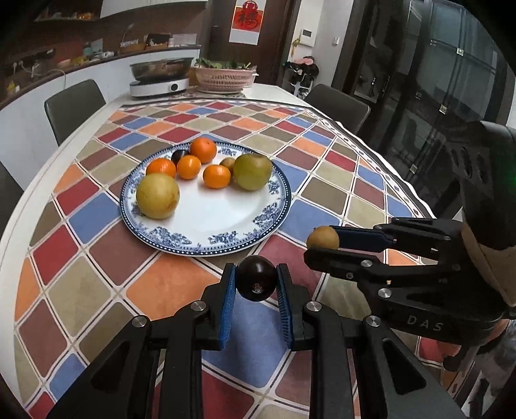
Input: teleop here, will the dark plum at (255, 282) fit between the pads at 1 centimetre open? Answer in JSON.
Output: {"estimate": false}
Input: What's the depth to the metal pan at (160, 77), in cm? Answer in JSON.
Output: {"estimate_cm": 51.6}
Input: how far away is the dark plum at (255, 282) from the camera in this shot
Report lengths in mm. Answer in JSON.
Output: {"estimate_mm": 106}
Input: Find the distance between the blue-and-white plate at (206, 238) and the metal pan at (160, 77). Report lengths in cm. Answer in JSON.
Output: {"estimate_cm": 68.9}
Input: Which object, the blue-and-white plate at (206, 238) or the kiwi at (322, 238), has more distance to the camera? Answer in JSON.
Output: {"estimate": "blue-and-white plate"}
